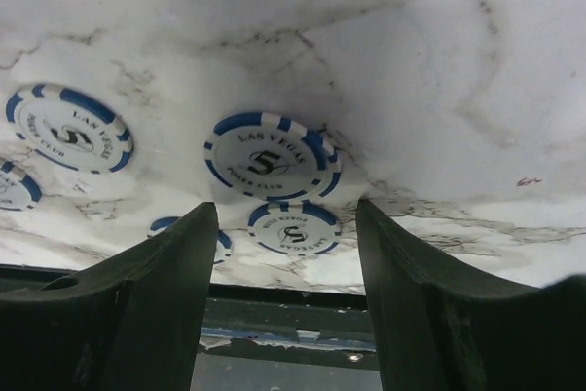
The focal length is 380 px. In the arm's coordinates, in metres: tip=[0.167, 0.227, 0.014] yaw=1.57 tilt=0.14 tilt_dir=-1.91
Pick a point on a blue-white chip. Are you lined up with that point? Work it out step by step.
Blue-white chip: at (69, 127)
Where the gripper would land: (287, 204)
Offset right in the image ≈ -0.073 m
Offset up in the image ≈ 0.036 m
Image right, in the arm's axes = (cos(yaw), sin(yaw)) = (cos(1.57), sin(1.57)) = (0.001, 1.000)
Image up, in the arm's axes = (-sin(yaw), cos(yaw)) = (-1.000, 0.001)
Move = offset right × image right + offset up × image up = -0.073 × (0.001, 1.000) + 0.036 × (-1.000, 0.001) = (-0.036, -0.073) m
Goal = tip + move = (0.167, 0.227) + (-0.036, -0.073) = (0.131, 0.154) m
Distance to move = √((-0.036)² + (-0.073)²) = 0.081 m
Lined up (within 0.02 m)? 0.081 ≥ 0.02, so no
